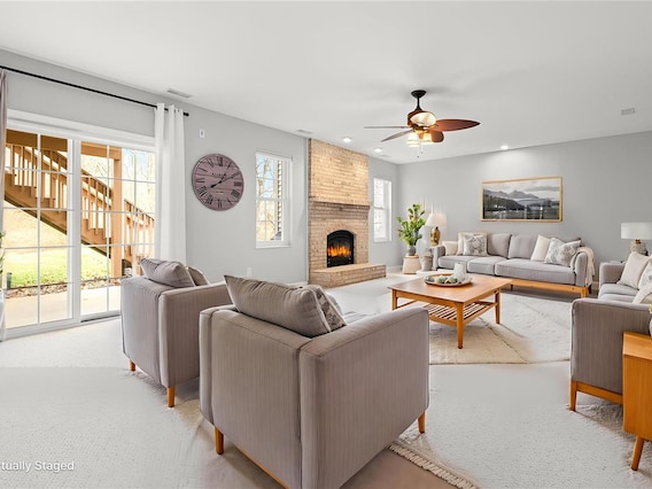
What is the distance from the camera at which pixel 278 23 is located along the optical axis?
2693mm

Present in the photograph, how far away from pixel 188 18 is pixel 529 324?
13.9ft

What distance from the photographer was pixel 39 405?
2183 millimetres

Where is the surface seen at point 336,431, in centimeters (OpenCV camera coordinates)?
(4, 66, 126)

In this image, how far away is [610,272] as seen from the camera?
13.0ft

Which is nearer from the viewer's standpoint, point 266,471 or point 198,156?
point 266,471

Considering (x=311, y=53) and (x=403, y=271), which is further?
(x=403, y=271)

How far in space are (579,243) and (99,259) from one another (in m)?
6.54

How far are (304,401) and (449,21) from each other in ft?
9.06

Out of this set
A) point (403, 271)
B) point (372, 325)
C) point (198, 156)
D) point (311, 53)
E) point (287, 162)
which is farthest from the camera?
point (403, 271)

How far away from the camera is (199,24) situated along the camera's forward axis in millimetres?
2749

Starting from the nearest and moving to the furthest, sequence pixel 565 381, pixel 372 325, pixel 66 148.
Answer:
pixel 372 325 → pixel 565 381 → pixel 66 148

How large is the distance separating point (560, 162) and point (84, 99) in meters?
7.03

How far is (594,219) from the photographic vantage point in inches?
230

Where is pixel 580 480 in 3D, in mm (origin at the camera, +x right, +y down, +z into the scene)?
(1080, 1001, 1480)

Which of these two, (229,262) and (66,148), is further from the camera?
(229,262)

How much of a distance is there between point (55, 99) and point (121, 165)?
0.85m

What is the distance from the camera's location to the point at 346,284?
6246mm

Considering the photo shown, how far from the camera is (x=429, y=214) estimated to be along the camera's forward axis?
7.86 m

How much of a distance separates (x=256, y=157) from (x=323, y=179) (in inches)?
53.9

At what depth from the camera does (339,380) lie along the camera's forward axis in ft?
4.13

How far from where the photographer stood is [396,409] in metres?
1.57

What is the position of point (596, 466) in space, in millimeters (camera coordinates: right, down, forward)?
(1217, 998, 1566)
